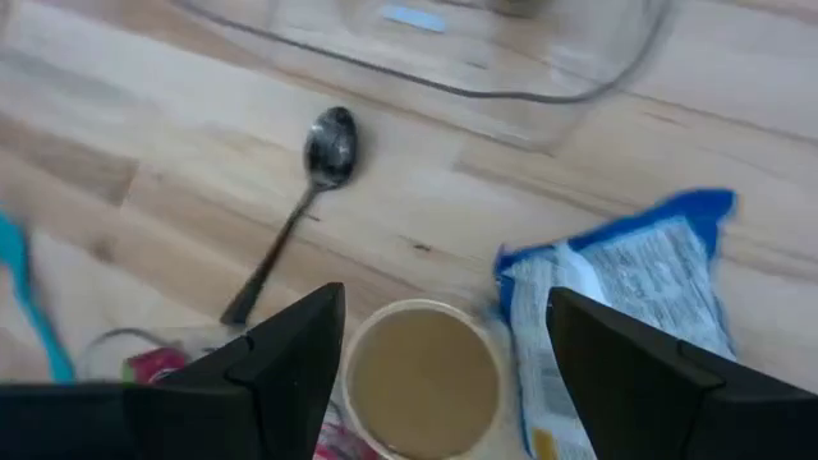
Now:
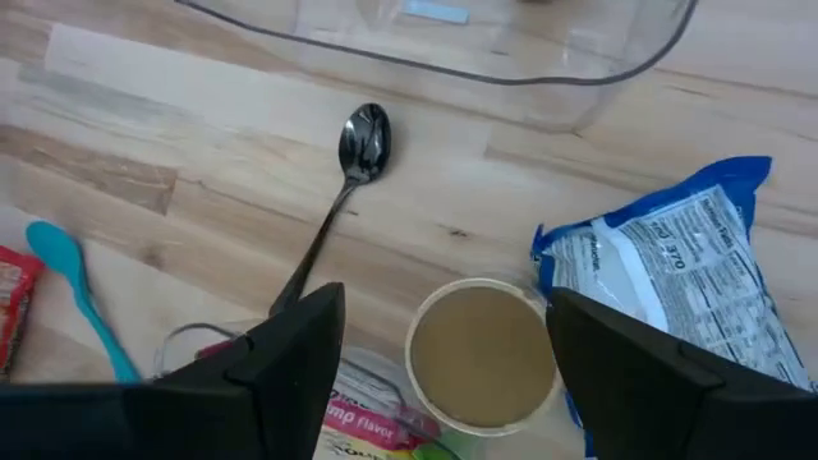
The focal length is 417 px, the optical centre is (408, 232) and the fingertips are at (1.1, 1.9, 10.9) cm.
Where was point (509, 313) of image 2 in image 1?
[454, 339]
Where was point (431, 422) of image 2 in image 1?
[369, 451]
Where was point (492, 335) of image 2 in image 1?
[435, 362]
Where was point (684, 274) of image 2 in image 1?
[643, 303]
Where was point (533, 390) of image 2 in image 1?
[473, 422]
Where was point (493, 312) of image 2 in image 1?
[438, 336]
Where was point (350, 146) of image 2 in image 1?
[314, 150]
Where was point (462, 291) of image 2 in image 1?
[405, 313]
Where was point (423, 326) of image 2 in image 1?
[363, 348]
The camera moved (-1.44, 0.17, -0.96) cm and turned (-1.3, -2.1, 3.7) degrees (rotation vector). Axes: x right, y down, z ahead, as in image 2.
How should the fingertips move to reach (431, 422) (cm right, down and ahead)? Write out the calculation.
Match in image 1: (369, 451)
Lens distortion: small
With the camera's turn undone = (369, 451) rotated by (1.3, 2.1, -3.7) degrees = (398, 440)
Shift in x = 398 - 431 = -33 px
Pixels from centre = 398 - 408 = -10 px
Depth = (focal length * move right - pixels from centre * move ahead) / shift = (417 * (-1.44) - (-10) * (-0.96)) / (-33) = (-600.48 - 9.6) / (-33) = -610.08 / (-33) = 18.5 cm
Right of the camera = (x - centre x) * depth / focal length = (431 - 408) * 18.5 / 417 = 1.0 cm
Down from the camera = (y - centre y) * depth / focal length = (422 - 232) * 18.5 / 417 = 8.4 cm
Offset = (right, down, depth) - fingertips = (1.0, 8.4, 18.5) - (1.1, 1.9, 10.9) = (-0.1, 6.5, 7.6) cm
Would closing now pinch that exact spot? no
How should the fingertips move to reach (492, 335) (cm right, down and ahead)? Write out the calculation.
Match in image 1: (435, 362)
Lens distortion: small
With the camera's turn undone = (435, 362) rotated by (1.3, 2.1, -3.7) degrees = (458, 350)
Shift in x = 458 - 492 = -34 px
Pixels from centre = 458 - 408 = 50 px
Depth = (focal length * move right - pixels from centre * move ahead) / shift = (417 * (-1.44) - 50 * (-0.96)) / (-34) = (-600.48 - (-48)) / (-34) = -552.48 / (-34) = 16.2 cm
Right of the camera = (x - centre x) * depth / focal length = (492 - 408) * 16.2 / 417 = 3.3 cm
Down from the camera = (y - centre y) * depth / focal length = (335 - 232) * 16.2 / 417 = 4.0 cm
Offset = (right, down, depth) - fingertips = (3.3, 4.0, 16.2) - (1.1, 1.9, 10.9) = (2.2, 2.1, 5.3) cm
Would closing now pinch that exact spot? no
